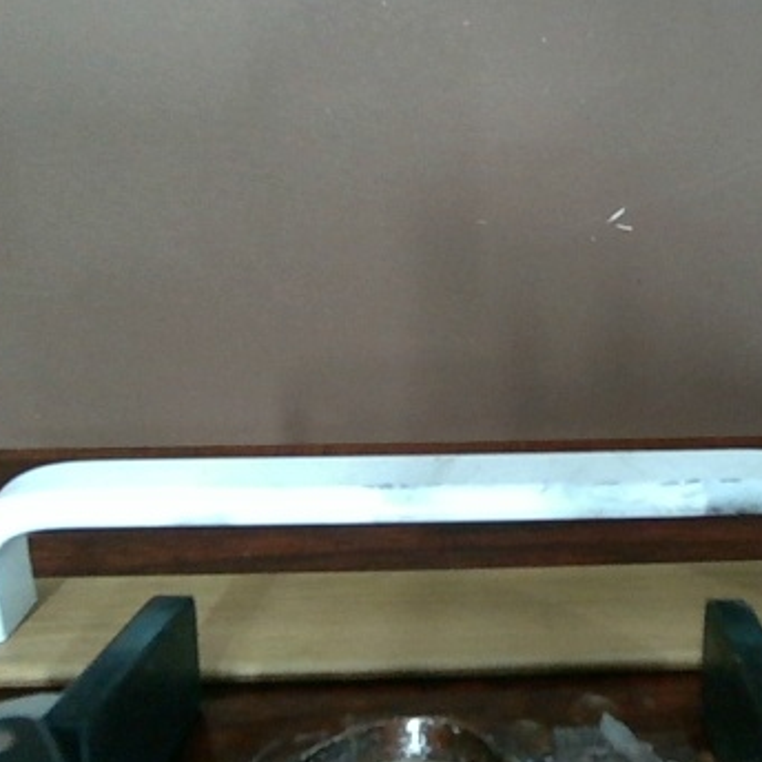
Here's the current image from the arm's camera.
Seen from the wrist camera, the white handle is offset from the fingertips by 2 cm to the right.
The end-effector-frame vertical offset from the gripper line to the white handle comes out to 3 cm up.
